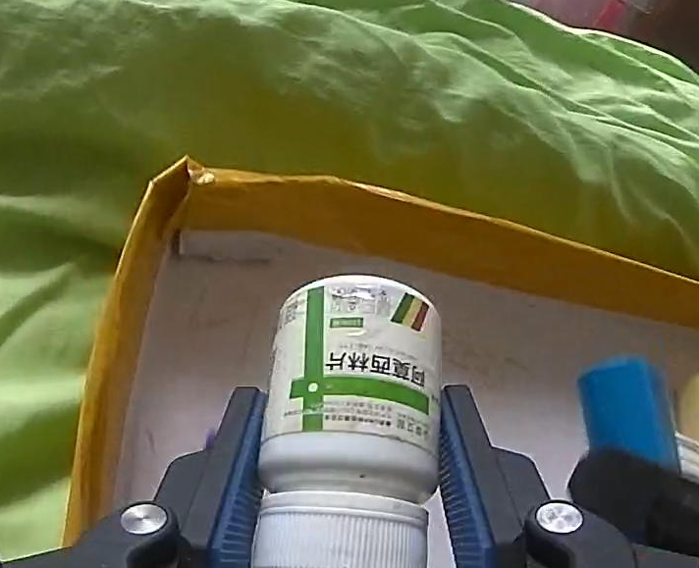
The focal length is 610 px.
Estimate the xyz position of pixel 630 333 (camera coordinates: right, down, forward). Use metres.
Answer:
(0.129, 0.024, 0.258)

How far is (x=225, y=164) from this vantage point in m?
0.21

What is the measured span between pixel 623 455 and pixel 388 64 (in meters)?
0.17

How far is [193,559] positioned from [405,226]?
14.9 centimetres

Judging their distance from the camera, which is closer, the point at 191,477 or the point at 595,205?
the point at 191,477

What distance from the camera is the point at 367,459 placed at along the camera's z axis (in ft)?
0.31

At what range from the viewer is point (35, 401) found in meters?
0.15

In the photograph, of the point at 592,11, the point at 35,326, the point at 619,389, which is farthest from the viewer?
the point at 592,11

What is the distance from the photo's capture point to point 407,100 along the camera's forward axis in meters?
0.23

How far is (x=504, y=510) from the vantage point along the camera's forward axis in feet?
0.28

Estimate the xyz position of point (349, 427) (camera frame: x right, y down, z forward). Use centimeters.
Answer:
(0.0, 2.4, 9.8)

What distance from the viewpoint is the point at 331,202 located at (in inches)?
7.62

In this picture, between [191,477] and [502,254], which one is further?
[502,254]

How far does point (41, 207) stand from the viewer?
0.583 feet

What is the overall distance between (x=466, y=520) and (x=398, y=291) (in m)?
0.04

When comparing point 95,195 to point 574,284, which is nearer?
point 95,195

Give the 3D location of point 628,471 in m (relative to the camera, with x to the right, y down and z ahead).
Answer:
(0.056, 0.038, 0.109)

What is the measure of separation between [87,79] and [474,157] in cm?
15.1

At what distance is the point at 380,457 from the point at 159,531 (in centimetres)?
3.7

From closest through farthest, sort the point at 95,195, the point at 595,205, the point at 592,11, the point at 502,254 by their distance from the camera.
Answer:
the point at 95,195
the point at 502,254
the point at 595,205
the point at 592,11

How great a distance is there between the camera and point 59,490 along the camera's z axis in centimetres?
14.8

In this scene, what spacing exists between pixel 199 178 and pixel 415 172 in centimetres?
9.7

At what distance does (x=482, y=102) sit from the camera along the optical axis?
9.45 inches
